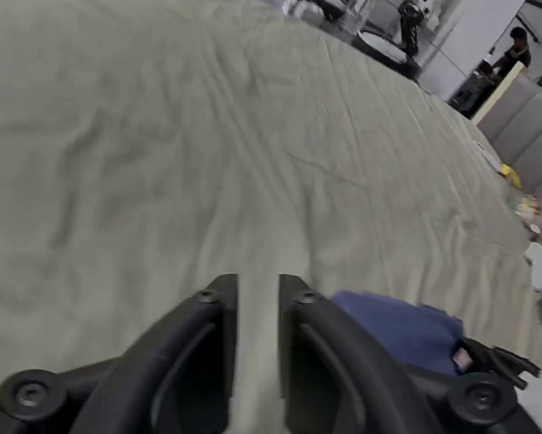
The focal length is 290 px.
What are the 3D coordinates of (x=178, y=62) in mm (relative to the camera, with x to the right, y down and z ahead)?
(-132, -215, 361)

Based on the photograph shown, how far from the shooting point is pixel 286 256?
26.6 cm

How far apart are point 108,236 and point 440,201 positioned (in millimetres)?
517

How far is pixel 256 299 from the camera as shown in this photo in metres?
0.230

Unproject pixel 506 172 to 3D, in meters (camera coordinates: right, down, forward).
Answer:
(0.839, -0.107, 0.825)

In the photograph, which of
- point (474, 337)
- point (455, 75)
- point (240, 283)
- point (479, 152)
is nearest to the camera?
point (240, 283)

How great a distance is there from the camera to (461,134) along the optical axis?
879 millimetres

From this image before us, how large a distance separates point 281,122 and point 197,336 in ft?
1.142

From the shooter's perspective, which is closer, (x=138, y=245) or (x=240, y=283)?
(x=138, y=245)

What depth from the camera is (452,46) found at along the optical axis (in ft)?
8.195

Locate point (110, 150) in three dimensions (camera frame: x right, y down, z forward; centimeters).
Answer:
(-14.6, -5.5, 23.6)

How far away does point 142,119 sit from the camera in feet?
0.893

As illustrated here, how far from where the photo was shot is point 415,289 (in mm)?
323

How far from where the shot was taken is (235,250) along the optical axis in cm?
24.6

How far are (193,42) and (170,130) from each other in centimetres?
23.7

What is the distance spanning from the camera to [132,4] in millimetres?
409

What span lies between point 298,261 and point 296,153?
0.152 meters

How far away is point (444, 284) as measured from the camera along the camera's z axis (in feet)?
1.169

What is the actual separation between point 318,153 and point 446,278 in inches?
10.00

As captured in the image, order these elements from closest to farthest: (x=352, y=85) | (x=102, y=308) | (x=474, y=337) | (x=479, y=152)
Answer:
(x=102, y=308) → (x=474, y=337) → (x=352, y=85) → (x=479, y=152)

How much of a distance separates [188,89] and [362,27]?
157.04 inches

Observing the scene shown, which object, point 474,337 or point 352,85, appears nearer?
point 474,337
